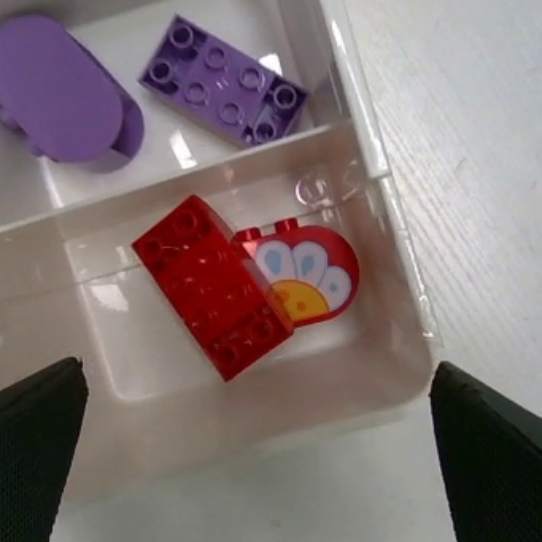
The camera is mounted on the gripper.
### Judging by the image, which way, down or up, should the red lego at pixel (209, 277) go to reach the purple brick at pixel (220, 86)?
Up

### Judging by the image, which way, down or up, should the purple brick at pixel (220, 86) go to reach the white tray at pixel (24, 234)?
Down

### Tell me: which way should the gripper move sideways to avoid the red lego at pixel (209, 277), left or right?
Right

